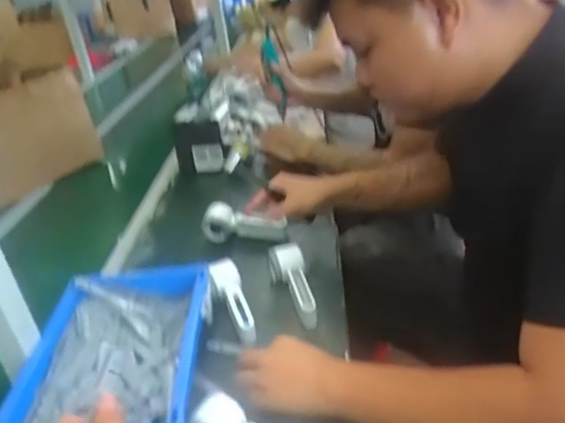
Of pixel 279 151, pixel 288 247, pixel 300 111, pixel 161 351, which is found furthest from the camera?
pixel 300 111

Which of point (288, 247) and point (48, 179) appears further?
point (48, 179)

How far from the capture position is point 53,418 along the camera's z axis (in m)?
0.577

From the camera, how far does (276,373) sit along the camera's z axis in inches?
23.12

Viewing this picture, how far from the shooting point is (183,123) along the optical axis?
1.235 meters

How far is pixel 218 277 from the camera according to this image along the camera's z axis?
797 millimetres

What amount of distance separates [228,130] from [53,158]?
21.71 inches

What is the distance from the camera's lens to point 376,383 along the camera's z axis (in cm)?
52.3

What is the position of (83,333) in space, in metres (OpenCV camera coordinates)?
(-0.263, 0.162, 0.680)

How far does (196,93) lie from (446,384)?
217.7 centimetres

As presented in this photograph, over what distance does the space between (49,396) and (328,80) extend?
147.9cm

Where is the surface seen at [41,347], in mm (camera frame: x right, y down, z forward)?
(-324, 183, 690)

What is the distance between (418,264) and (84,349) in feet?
2.108

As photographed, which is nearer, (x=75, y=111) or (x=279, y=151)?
(x=279, y=151)

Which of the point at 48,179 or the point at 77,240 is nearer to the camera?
the point at 77,240

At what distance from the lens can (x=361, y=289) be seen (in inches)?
41.95

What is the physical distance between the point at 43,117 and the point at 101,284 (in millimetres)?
814

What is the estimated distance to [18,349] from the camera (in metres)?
0.630

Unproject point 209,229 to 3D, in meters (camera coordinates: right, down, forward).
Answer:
(-0.141, 0.036, 1.001)

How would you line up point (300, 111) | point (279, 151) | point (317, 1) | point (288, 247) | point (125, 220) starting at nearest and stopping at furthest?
point (317, 1) → point (288, 247) → point (279, 151) → point (125, 220) → point (300, 111)

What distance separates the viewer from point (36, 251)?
1.189 meters

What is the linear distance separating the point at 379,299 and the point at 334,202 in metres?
0.248

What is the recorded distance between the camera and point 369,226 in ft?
3.986
